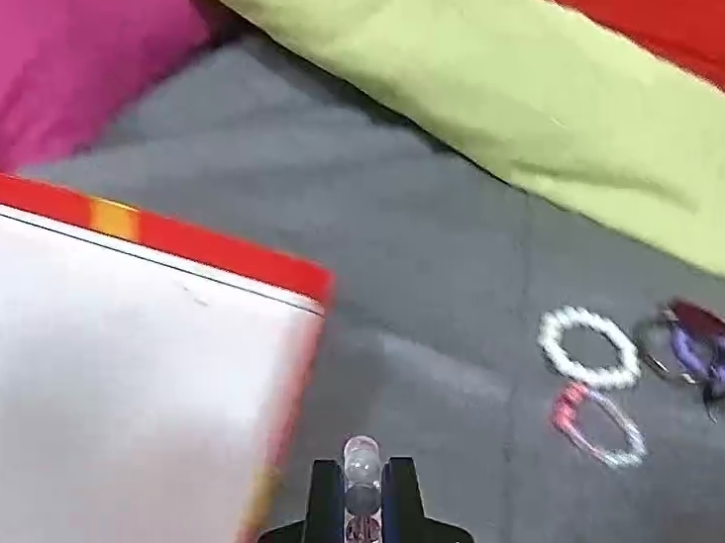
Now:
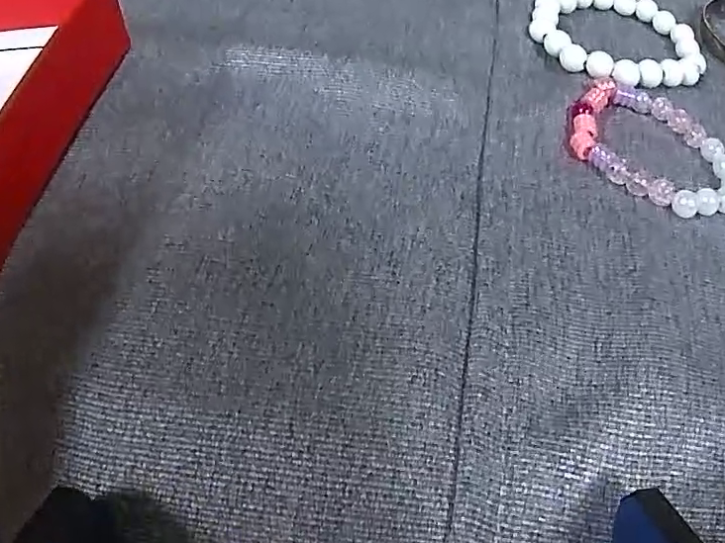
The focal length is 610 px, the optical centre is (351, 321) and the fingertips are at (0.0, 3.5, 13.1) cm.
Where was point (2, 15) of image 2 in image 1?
[242, 266]
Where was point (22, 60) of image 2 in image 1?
[256, 306]
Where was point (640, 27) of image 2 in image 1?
[604, 341]
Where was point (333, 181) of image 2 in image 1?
[440, 432]
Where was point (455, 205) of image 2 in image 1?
[499, 453]
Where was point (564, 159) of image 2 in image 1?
[552, 430]
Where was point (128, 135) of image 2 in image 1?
[330, 381]
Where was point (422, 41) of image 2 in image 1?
[481, 340]
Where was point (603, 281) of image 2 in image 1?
[566, 498]
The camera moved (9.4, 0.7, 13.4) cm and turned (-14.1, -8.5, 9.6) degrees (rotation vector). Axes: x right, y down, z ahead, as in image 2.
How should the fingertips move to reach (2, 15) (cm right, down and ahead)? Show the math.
Same point in image 1: (242, 266)
Lens distortion: too large to triangulate
Depth ≈ 16.5 cm
Right of the camera ≈ -12.0 cm
Down from the camera ≈ -10.5 cm
Offset = (right, down, depth) - fingertips = (-12.0, -10.5, 16.5) - (0.0, 3.5, 13.1) = (-12.0, -14.0, 3.4) cm
Between the fingers? no
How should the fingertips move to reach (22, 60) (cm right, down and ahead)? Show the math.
Same point in image 1: (256, 306)
Lens distortion: too large to triangulate
Depth ≈ 17.1 cm
Right of the camera ≈ -11.2 cm
Down from the camera ≈ -8.8 cm
Offset = (right, down, depth) - fingertips = (-11.2, -8.8, 17.1) - (0.0, 3.5, 13.1) = (-11.2, -12.3, 4.0) cm
Between the fingers? no
